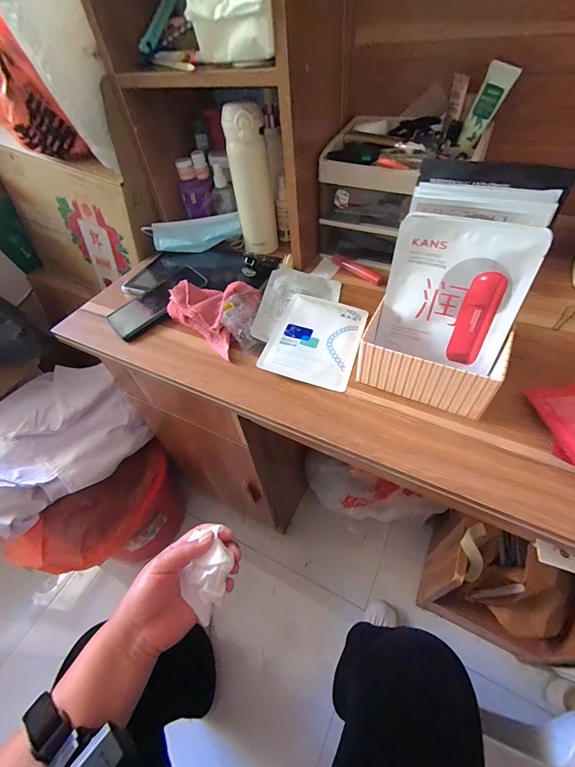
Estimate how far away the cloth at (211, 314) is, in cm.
49.7
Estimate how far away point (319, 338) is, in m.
0.459
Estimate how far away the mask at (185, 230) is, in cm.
64.1
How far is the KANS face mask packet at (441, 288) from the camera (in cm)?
37.0
